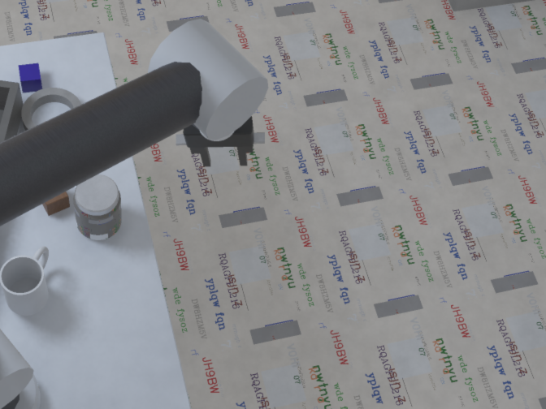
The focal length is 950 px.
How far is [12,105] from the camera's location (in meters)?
1.59

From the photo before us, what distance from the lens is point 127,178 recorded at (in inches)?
64.26

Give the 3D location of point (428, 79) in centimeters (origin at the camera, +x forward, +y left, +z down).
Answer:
(268.6, -43.9, -35.2)

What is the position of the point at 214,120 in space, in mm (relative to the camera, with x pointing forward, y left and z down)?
(1091, 68, -97)

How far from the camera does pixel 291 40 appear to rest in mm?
2692

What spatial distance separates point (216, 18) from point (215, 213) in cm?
63.2

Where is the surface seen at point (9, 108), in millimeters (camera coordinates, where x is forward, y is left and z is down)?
(1583, 442, -161)

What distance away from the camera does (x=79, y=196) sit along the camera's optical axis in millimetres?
1491

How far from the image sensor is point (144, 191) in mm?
2402

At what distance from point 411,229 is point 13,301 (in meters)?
1.25

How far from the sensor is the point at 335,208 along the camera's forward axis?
244.8 cm

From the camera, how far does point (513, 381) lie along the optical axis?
228.1cm

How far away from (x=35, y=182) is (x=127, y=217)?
2.124 ft

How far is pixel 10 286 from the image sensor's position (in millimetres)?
1504

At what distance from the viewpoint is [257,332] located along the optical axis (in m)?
2.26
